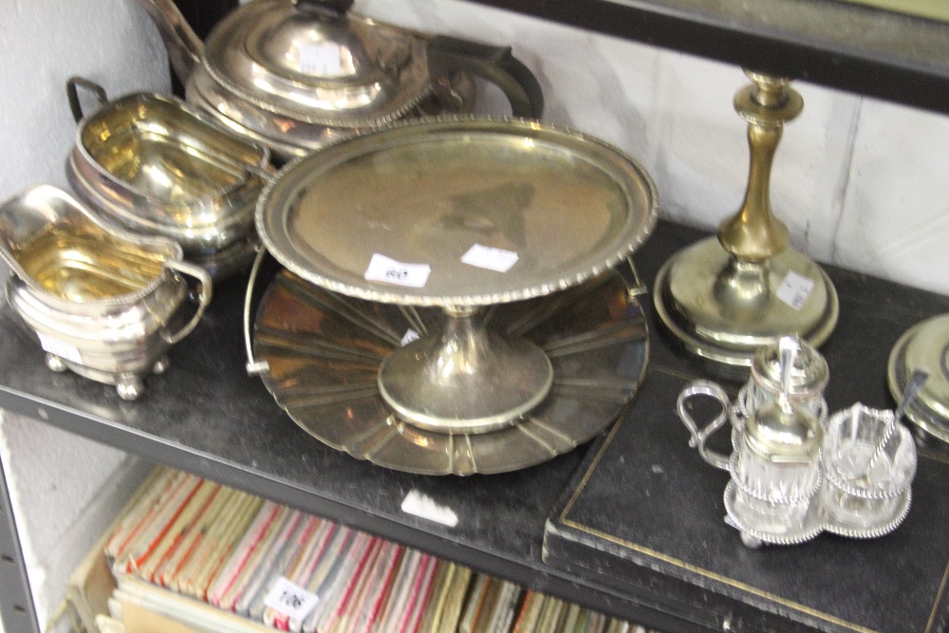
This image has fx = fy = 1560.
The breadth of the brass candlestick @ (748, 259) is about 8.8 cm.
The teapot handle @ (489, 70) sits 94.9 cm from the camera.
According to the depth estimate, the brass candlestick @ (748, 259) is 91.0 cm from the camera.
